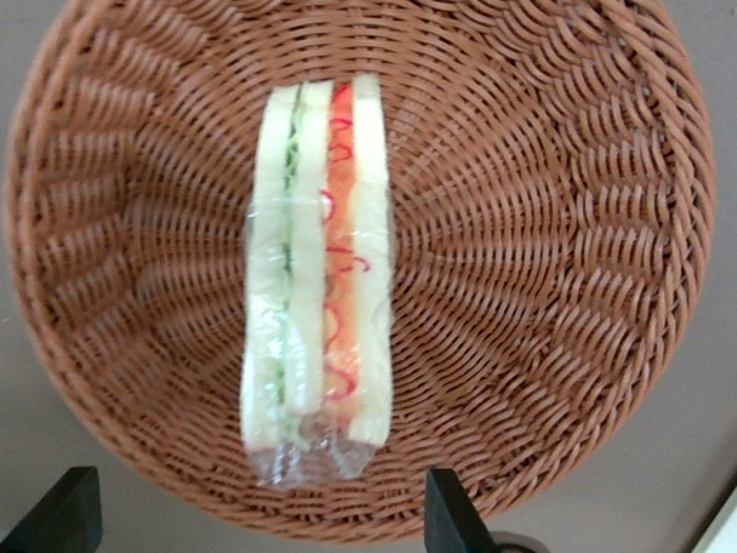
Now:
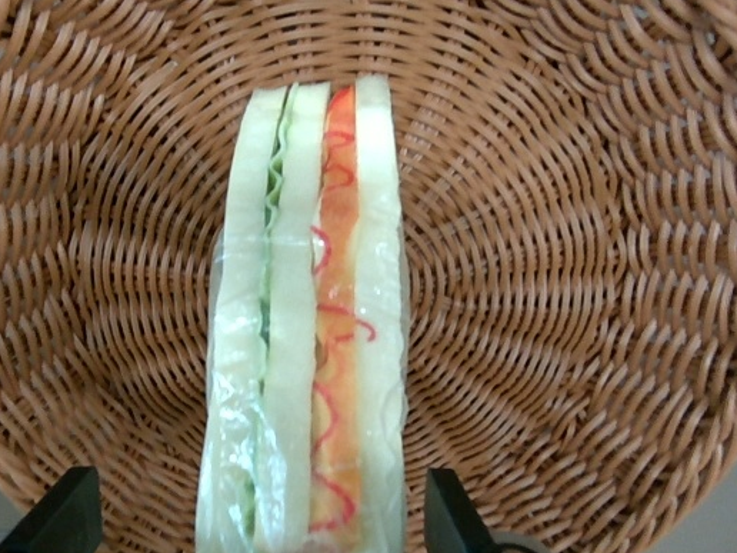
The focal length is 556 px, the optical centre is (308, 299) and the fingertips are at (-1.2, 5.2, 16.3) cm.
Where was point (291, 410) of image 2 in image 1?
[309, 317]
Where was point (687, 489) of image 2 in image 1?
[623, 400]
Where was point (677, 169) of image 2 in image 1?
[609, 143]
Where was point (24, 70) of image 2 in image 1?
[98, 75]
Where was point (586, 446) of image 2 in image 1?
[547, 375]
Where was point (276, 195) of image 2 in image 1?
[293, 167]
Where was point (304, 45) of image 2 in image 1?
[312, 50]
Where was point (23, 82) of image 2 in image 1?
[96, 84]
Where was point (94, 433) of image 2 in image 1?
[145, 370]
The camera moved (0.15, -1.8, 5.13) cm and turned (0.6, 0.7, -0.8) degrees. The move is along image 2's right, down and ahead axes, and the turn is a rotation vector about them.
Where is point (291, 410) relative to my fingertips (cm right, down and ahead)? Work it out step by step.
In image 1: (309, 317)
Lens distortion: small
Corrected for the turn = (309, 317) rotated by (-0.6, -0.7, 0.8) degrees = (302, 323)
Parallax in y = 323 - 410 = -87 px
Pixels from centre = 323 - 299 = 24 px
Depth = (focal length * move down - pixels from centre * move ahead) / parallax = (556 * (-1.8) - 24 * 5.13) / (-87) = (-1000.8 - 123.12) / (-87) = -1123.92 / (-87) = 12.9 cm
Right of the camera = (x - centre x) * depth / focal length = (291 - 308) * 12.9 / 556 = -0.4 cm
Down from the camera = (y - centre y) * depth / focal length = (410 - 299) * 12.9 / 556 = 2.6 cm
Offset = (right, down, depth) - fingertips = (-0.4, 2.6, 12.9) - (-1.2, 5.2, 16.3) = (0.8, -2.6, -3.4) cm
Between the fingers? no
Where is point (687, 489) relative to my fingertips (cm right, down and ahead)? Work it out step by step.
In image 1: (623, 400)
Lens distortion: small
Corrected for the turn = (623, 400) rotated by (-0.6, -0.7, 0.8) degrees = (613, 410)
Parallax in y = 410 - 489 = -79 px
Pixels from centre = 410 - 299 = 111 px
Depth = (focal length * move down - pixels from centre * move ahead) / parallax = (556 * (-1.8) - 111 * 5.13) / (-79) = (-1000.8 - 569.43) / (-79) = -1570.23 / (-79) = 19.9 cm
Right of the camera ≈ 13.7 cm
Down from the camera ≈ 6.9 cm
Offset = (right, down, depth) - fingertips = (13.7, 6.9, 19.9) - (-1.2, 5.2, 16.3) = (14.9, 1.7, 3.6) cm
Between the fingers? no
